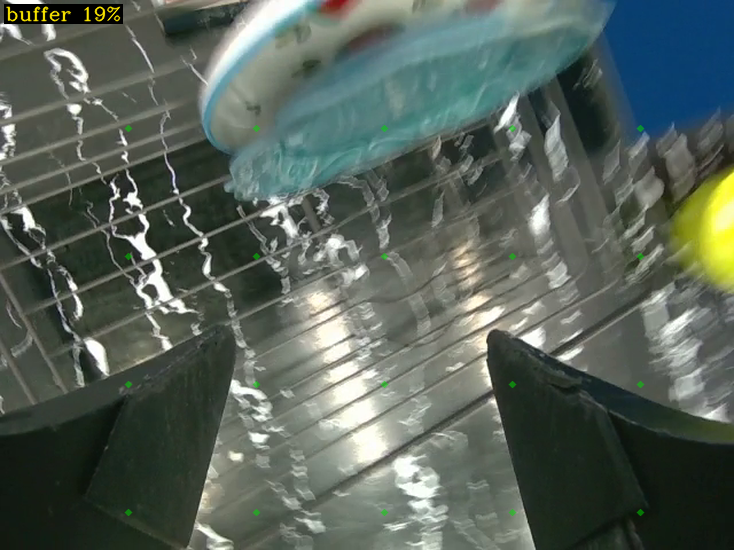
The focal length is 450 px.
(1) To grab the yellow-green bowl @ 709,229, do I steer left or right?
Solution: right
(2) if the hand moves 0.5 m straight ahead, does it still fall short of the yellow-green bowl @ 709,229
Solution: no
